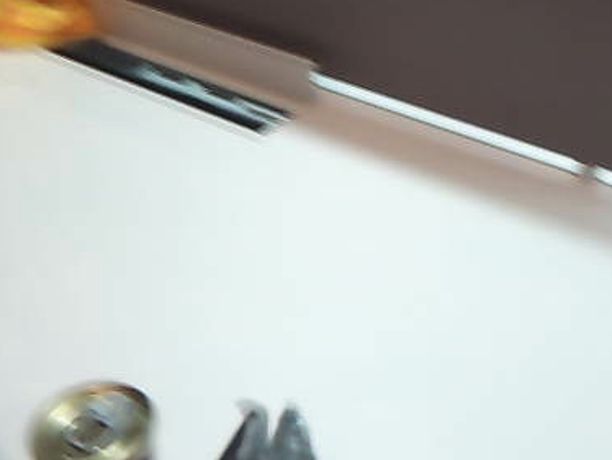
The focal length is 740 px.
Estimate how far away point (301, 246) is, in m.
0.642
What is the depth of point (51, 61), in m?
0.929
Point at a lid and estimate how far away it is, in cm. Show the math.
Location: (90, 432)
Endpoints: (31, 429), (149, 429)
Size in the image = 149 - 31 = 118 px
Actual size ≈ 5.1 cm
Depth = focal length * actual size / size in the image = 740 * 5.1 / 118 = 32.0 cm
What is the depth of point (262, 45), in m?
0.889
